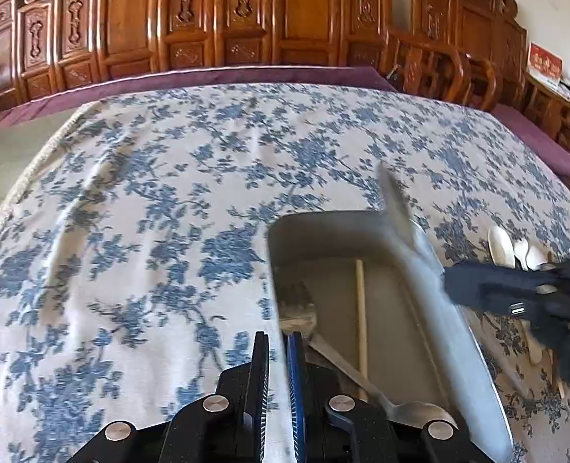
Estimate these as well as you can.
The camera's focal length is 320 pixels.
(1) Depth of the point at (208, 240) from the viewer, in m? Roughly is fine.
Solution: 0.28
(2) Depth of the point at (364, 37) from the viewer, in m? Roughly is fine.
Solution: 1.10
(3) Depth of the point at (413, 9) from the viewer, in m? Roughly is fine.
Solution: 1.04
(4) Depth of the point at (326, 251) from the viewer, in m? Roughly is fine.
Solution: 0.26
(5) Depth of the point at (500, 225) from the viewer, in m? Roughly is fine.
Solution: 0.34
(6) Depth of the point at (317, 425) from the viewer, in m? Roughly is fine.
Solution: 0.07
